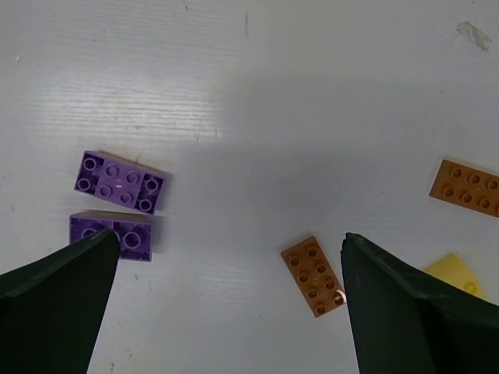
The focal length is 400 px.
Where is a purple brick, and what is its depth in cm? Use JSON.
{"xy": [120, 181], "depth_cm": 30.1}
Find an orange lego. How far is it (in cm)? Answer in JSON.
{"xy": [465, 187], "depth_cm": 31.9}
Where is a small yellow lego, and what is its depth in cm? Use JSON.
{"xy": [449, 269], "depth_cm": 33.5}
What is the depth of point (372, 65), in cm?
30.5
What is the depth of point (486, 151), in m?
0.320
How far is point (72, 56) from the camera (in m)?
0.299
